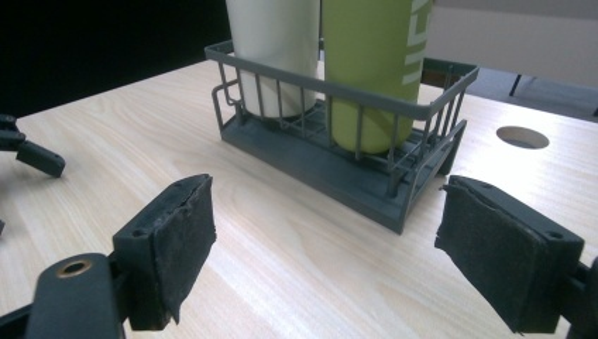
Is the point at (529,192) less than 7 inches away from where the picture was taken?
no

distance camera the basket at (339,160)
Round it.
approx. 11 inches

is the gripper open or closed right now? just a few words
it's open

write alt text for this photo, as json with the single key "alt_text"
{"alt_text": "an open black gripper in front of a dark grey wire rack holding a white and a green container on a light wood table"}

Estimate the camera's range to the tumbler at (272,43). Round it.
approx. 10 inches

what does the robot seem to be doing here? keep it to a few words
maybe moving bottles in or out of a rack

